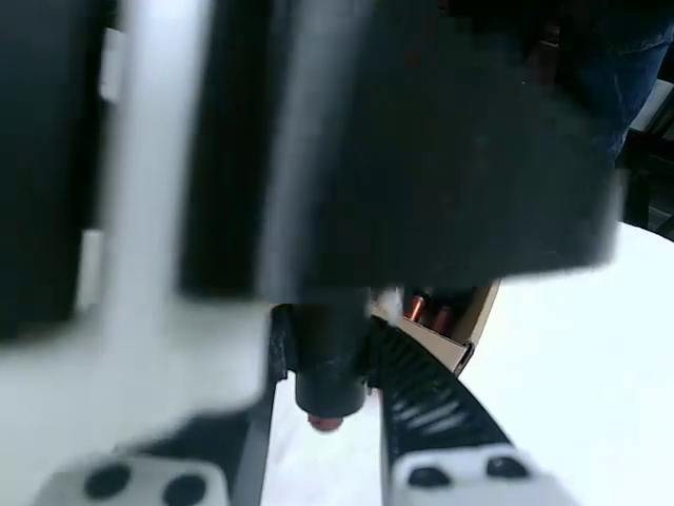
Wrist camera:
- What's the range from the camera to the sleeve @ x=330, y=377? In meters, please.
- ~0.121 meters.
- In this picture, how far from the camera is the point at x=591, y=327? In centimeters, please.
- ~30.8 centimeters.
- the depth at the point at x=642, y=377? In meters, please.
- ~0.287 meters.
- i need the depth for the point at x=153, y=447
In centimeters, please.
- ~8.0 centimeters.
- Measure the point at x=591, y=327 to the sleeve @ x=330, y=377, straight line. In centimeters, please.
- ~24.8 centimeters.
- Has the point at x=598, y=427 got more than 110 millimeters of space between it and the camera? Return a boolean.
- True
